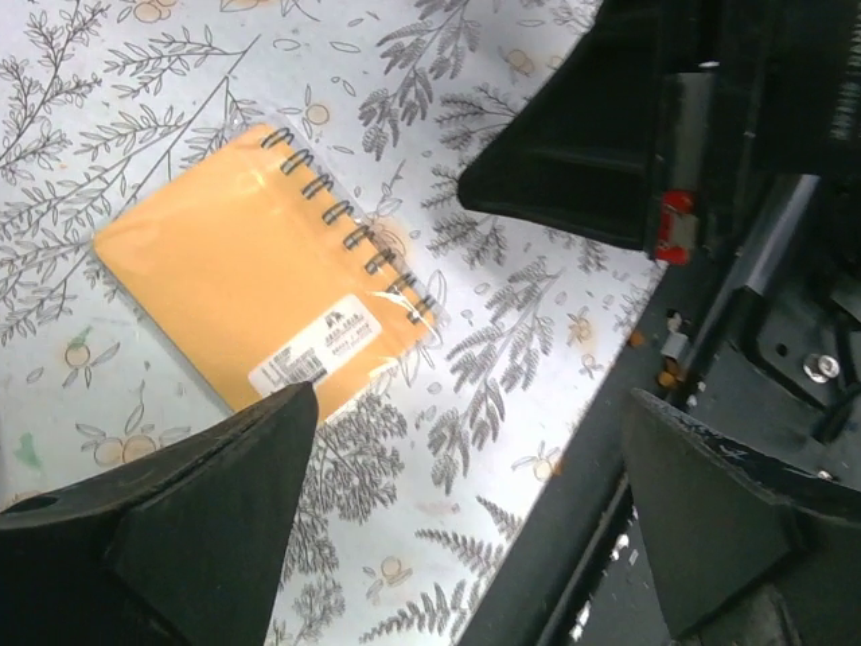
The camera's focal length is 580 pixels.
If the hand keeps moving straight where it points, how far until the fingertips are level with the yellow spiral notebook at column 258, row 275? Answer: 0.076 metres
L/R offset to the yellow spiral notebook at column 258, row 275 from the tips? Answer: left by 0.078 metres
